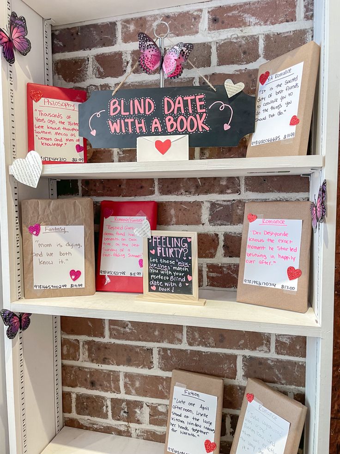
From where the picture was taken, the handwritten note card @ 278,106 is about 0.978 m away.
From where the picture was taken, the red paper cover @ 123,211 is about 1.174 m away.
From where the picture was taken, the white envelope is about 0.996 m away.
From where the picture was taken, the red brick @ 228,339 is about 1.155 m away.
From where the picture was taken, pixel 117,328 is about 1.229 m away.
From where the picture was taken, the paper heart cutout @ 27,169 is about 1.027 m away.
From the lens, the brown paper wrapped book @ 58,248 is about 1.098 m away.
